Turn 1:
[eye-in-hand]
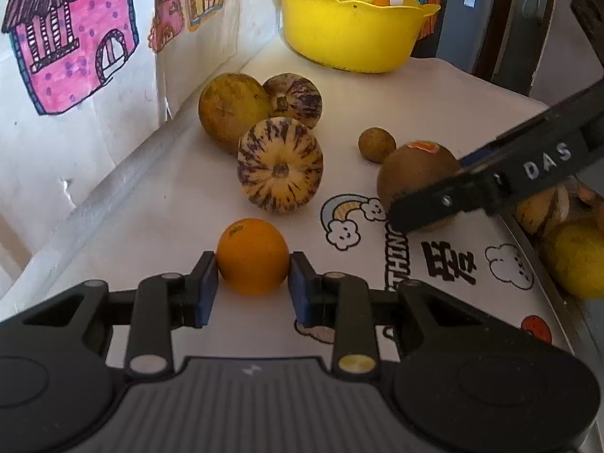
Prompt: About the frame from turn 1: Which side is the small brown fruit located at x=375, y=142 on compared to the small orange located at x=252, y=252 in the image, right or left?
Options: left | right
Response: right

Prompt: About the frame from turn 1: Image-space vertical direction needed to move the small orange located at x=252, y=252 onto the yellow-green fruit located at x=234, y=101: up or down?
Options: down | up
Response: up

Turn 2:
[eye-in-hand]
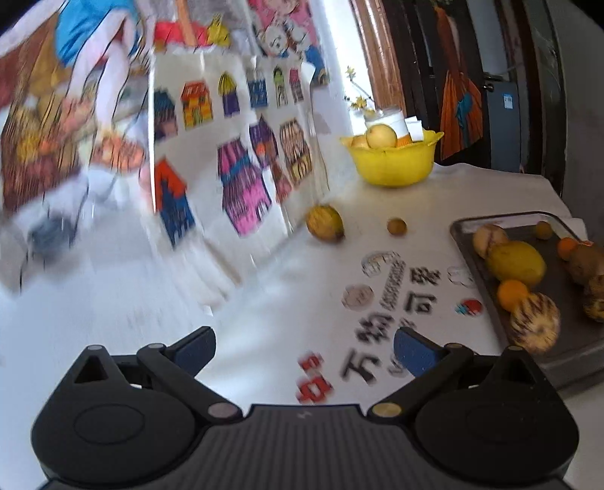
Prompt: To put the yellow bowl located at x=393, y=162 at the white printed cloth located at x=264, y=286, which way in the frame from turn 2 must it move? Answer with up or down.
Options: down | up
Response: down

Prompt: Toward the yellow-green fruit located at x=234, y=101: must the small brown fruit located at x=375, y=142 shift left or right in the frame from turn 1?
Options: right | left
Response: left

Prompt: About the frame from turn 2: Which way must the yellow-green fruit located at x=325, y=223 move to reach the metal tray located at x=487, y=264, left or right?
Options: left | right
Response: right

